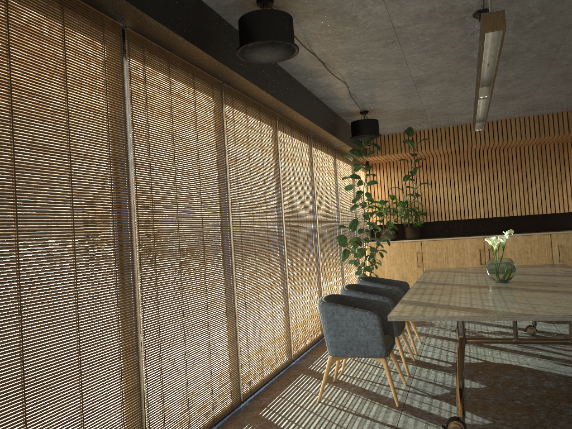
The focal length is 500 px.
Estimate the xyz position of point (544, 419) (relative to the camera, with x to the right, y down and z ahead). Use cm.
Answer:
(202, 161, 387)

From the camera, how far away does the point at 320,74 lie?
19.8 ft

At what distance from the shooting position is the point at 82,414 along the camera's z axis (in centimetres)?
277

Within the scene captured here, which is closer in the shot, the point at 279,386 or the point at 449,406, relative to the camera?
the point at 449,406

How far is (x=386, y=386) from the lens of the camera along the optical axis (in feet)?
16.2

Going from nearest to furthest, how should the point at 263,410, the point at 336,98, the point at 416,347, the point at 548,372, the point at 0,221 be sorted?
1. the point at 0,221
2. the point at 263,410
3. the point at 548,372
4. the point at 416,347
5. the point at 336,98

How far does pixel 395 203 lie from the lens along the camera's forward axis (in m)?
11.0

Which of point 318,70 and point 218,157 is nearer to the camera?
point 218,157

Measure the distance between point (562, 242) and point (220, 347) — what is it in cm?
797

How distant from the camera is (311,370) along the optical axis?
5674mm

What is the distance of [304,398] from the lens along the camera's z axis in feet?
15.5

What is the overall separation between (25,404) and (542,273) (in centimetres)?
534

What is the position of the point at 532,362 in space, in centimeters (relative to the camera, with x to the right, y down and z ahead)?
(270, 162, 543)

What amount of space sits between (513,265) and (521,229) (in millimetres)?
6114

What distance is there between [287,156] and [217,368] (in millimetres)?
3058

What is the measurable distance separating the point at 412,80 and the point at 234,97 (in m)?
2.75

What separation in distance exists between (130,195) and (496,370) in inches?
164

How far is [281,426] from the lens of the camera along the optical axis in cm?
409

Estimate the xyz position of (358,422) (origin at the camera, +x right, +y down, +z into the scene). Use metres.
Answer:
(0.59, 1.71, 4.07)

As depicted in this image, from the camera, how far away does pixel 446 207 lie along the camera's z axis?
1092 cm

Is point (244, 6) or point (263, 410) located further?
point (263, 410)

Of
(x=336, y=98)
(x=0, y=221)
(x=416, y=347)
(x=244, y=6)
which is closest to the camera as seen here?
(x=0, y=221)

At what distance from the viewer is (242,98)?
5.17 meters
